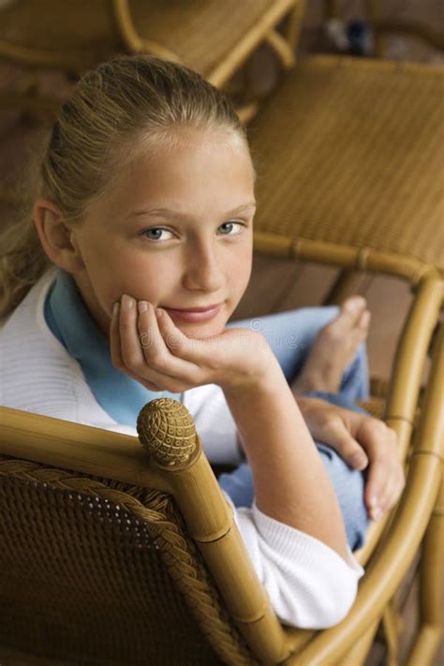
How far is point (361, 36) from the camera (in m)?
3.959
